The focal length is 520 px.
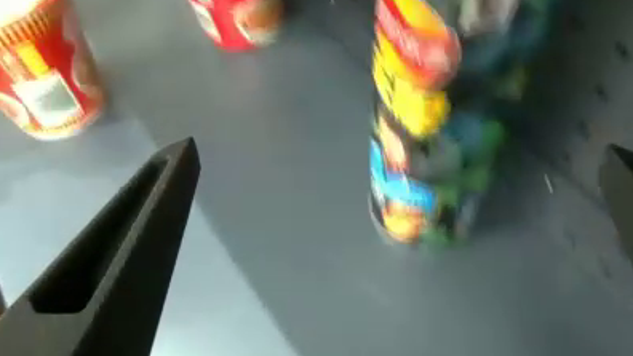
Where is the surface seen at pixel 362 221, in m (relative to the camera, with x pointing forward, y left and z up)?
(0.351, -0.031, -0.028)

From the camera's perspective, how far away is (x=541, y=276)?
0.319 m

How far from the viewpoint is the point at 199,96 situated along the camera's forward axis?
42.7 cm

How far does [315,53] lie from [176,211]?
1.174 ft

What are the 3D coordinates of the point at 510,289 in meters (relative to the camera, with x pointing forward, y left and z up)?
(0.316, -0.120, -0.069)

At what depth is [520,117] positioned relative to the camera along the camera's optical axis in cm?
29.4

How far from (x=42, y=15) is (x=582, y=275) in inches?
14.27

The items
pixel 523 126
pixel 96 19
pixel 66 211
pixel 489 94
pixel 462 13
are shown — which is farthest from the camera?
pixel 96 19

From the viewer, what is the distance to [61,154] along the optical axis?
399 mm

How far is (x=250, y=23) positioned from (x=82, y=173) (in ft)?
0.537

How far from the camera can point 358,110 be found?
40.8 centimetres

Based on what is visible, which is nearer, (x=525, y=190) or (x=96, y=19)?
(x=525, y=190)

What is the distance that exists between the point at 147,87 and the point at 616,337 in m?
0.380

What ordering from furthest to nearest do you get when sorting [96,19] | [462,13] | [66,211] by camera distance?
[96,19], [66,211], [462,13]

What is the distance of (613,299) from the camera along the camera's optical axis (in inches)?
11.91

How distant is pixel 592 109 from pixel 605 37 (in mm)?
39

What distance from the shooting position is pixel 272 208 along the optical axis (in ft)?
1.186

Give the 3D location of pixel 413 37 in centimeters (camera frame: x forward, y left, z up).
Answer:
(19.7, -3.7, 5.4)

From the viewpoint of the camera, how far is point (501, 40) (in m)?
0.192

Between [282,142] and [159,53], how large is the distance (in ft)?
0.489

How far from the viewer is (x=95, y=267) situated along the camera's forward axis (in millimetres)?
91

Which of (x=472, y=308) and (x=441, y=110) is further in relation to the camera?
(x=472, y=308)

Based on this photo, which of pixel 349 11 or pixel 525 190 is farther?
pixel 349 11
